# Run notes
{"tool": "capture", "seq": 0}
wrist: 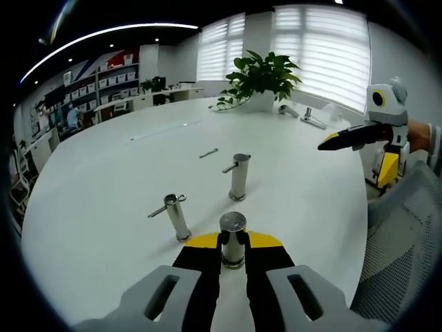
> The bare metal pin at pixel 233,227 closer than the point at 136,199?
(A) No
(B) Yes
(B) Yes
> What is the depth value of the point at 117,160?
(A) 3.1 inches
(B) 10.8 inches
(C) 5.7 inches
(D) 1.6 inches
(B) 10.8 inches
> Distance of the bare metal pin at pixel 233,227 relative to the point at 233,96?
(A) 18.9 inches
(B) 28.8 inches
(B) 28.8 inches
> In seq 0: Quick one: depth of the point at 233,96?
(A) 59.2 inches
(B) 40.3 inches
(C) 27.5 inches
(C) 27.5 inches
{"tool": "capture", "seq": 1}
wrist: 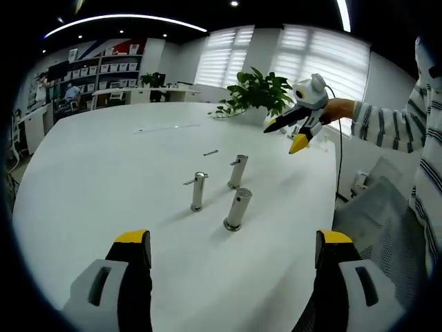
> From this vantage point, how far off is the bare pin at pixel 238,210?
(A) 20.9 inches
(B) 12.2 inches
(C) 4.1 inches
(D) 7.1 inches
(D) 7.1 inches
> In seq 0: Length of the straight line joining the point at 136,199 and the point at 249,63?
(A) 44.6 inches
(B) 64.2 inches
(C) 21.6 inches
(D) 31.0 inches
(D) 31.0 inches
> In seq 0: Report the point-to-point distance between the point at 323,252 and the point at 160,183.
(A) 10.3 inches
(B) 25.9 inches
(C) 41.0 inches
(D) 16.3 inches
(A) 10.3 inches
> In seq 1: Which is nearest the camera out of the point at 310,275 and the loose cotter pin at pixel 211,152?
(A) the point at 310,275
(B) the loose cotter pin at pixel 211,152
(A) the point at 310,275
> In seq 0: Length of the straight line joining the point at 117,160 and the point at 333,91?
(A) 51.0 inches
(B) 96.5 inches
(B) 96.5 inches
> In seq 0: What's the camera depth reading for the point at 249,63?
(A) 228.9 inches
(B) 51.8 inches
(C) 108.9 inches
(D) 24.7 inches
(D) 24.7 inches
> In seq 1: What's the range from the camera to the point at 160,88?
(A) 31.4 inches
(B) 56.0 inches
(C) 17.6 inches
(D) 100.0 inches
(D) 100.0 inches
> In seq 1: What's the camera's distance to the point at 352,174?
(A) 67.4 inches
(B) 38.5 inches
(A) 67.4 inches
